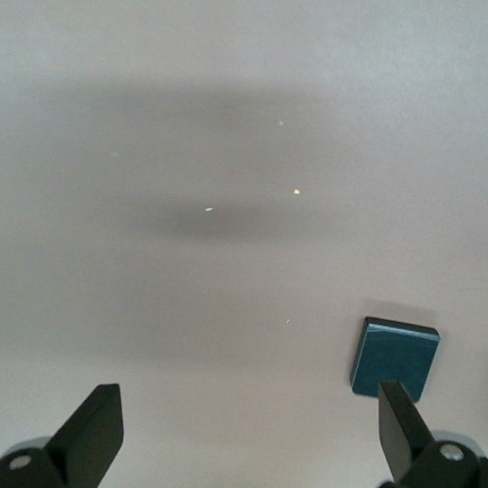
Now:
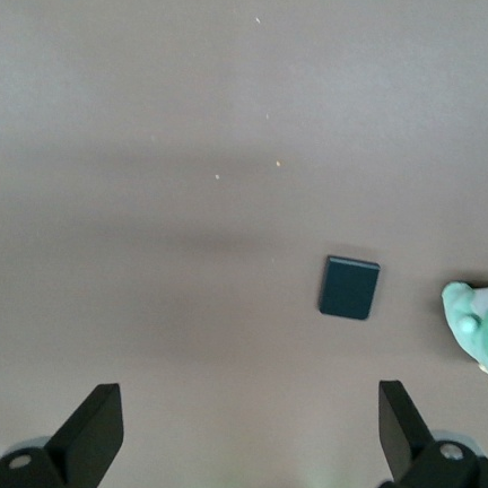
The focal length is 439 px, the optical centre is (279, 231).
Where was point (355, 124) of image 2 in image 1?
[413, 136]
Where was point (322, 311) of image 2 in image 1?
[356, 390]
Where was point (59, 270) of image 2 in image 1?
[0, 328]
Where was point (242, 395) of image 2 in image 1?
[247, 482]
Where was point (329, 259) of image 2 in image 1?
[367, 323]
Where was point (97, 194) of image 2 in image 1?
[42, 231]
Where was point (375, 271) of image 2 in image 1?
[432, 343]
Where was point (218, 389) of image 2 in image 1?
[216, 474]
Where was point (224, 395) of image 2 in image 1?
[224, 481]
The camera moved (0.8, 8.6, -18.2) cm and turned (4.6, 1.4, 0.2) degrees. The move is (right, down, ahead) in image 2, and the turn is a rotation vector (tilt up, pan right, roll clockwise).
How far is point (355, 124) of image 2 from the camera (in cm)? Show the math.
Same point in image 1: (413, 136)
Lens distortion: small
Corrected for the turn = (413, 136) rotated by (-4.6, -1.4, -0.2) degrees = (399, 172)
Shift in y = 172 - 124 = 48 px
Pixels from centre = 172 - 231 = -59 px
Depth = (focal length * move down - pixels from centre * move ahead) / shift = (439 * 8.6 - (-59) * (-18.2)) / 48 = (3775.4 - 1073.8) / 48 = 2701.6 / 48 = 56.3 cm
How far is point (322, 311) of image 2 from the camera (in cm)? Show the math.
Same point in image 1: (356, 390)
Lens distortion: small
Corrected for the turn = (356, 390) rotated by (-4.6, -1.4, -0.2) degrees = (348, 430)
Shift in y = 430 - 311 = 119 px
Pixels from centre = 430 - 231 = 199 px
Depth = (focal length * move down - pixels from centre * move ahead) / shift = (439 * 8.6 - 199 * (-18.2)) / 119 = (3775.4 - (-3621.8)) / 119 = 7397.2 / 119 = 62.2 cm
